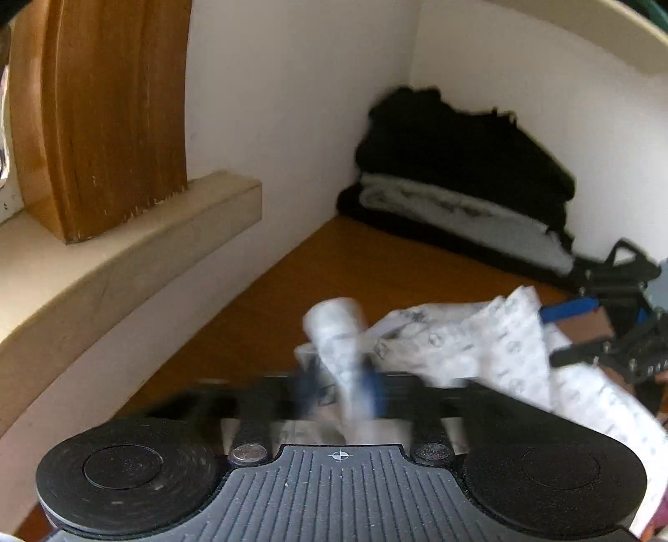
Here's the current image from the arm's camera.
- What's the length of the vector from the spot at pixel (315, 161) to the spot at pixel (232, 106)?
(A) 0.082 m
(B) 0.142 m
- B
- What's the range from the camera to the spot at pixel (315, 161)?
(A) 0.170 m
(B) 0.323 m
- B
- The spot at pixel (377, 37) and the spot at pixel (119, 246): which one is nearer to the camera?
(A) the spot at pixel (119, 246)
(B) the spot at pixel (377, 37)
- A
- If you measured from the camera, would the spot at pixel (483, 43) or the spot at pixel (499, 410) be closer?
(A) the spot at pixel (483, 43)
(B) the spot at pixel (499, 410)
- B
- In this picture, how far from the camera is the spot at pixel (232, 106)?
(A) 0.189 m
(B) 0.879 m
(C) 0.408 m
(D) 0.088 m
- A
- Determine whether the spot at pixel (398, 393) is located at a distance greater than 0.1 m from the camera.
(A) Yes
(B) No
- B
- In the actual world, the spot at pixel (483, 43) is how far from the spot at pixel (398, 393)?
(A) 0.677 m
(B) 1.144 m
- A
